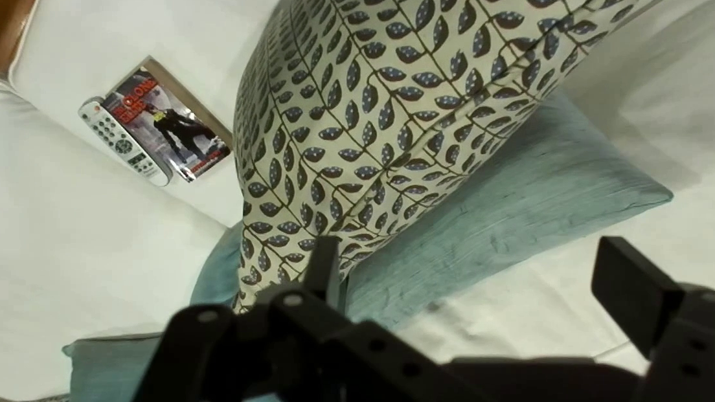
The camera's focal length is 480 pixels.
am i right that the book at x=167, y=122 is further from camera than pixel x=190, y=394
yep

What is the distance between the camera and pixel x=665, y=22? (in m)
Depth: 0.577 meters.

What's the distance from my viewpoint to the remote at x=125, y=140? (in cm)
Depth: 76.0 centimeters.

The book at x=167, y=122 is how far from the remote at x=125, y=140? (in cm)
It's about 8.5 centimeters.

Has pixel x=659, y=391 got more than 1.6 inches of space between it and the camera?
yep

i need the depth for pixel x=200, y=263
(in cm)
94.0 centimeters or so.

